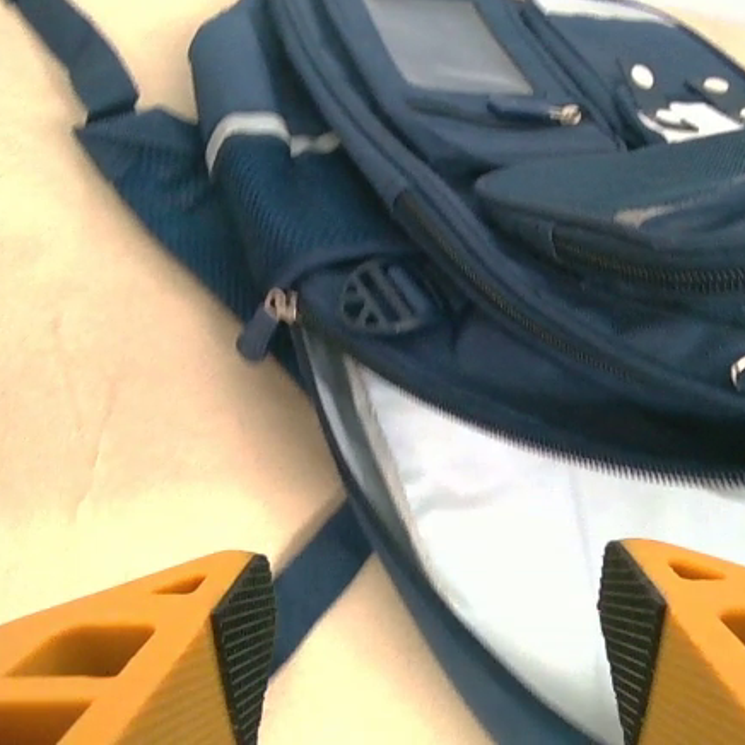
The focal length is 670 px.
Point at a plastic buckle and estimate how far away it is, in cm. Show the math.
Location: (385, 301)
Opposite edges: (340, 294), (435, 302)
Size in the image = √((435 - 340)² + (302 - 294)²) = 95 px
Real size ≈ 3.4 cm
Depth = focal length × real size / size in the image = 670 × 3.4 / 95 = 24.0 cm
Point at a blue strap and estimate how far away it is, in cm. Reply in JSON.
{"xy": [103, 86], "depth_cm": 30.1}
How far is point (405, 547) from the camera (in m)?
0.25
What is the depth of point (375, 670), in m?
0.25
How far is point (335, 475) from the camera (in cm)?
27.7
